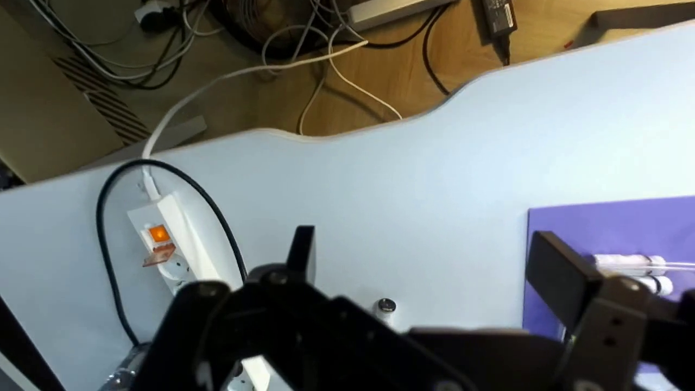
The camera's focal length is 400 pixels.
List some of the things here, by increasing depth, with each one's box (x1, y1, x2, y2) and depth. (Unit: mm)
white cylindrical vial: [593, 254, 666, 276]; 454 mm
purple mat: [523, 197, 695, 339]; 454 mm
white power strip: [128, 194, 270, 391]; 481 mm
white cable: [142, 41, 368, 200]; 489 mm

